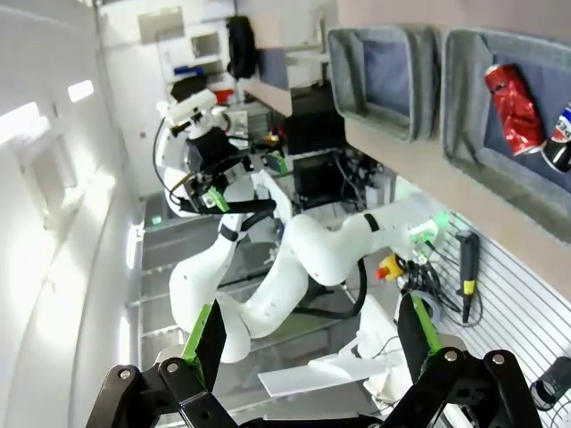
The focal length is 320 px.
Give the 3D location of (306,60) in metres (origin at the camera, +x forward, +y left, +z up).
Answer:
(1.614, -0.121, 0.874)

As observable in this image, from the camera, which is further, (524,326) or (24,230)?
(24,230)

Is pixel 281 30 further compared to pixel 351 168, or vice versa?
pixel 351 168

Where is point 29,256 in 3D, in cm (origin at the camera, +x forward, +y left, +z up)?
(174.4, 173.1, -23.1)

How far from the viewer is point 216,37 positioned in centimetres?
523.4

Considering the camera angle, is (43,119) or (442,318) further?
(43,119)

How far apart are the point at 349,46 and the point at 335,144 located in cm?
130.4

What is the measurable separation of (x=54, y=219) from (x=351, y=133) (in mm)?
2512

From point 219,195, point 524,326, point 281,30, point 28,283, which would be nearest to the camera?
point 219,195

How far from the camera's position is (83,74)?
3.642 meters

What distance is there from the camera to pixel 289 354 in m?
3.715

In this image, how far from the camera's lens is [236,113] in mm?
2016

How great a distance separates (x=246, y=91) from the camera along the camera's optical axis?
7.863ft

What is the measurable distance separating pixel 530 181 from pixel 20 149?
111.30 inches

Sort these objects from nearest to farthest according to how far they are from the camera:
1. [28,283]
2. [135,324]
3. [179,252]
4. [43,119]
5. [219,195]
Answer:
1. [219,195]
2. [28,283]
3. [43,119]
4. [135,324]
5. [179,252]

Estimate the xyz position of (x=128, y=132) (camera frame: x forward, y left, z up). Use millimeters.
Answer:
(5406, 2845, 1656)

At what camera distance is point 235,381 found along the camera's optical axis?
328.4cm

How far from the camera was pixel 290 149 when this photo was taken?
1858 millimetres

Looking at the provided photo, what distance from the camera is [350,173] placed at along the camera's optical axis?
2.833 m

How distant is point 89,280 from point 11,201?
4.031ft

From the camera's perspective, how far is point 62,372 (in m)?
1.668

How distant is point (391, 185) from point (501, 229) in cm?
188.6

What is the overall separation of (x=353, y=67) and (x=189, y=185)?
52.7 centimetres
